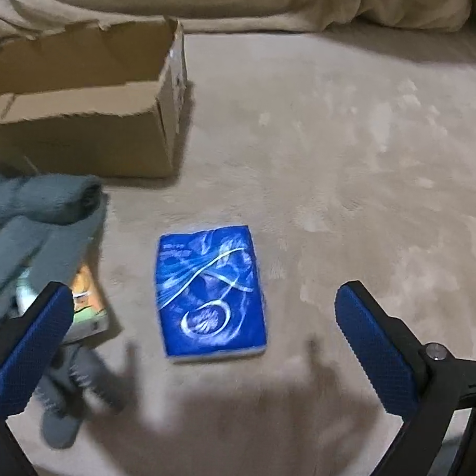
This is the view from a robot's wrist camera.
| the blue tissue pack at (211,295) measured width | 5.8 centimeters |
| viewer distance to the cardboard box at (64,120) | 17.9 centimeters |
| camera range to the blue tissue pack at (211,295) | 16.7 centimeters |
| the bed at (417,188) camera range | 21.2 centimeters |
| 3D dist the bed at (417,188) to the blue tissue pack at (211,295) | 17.9 centimeters |
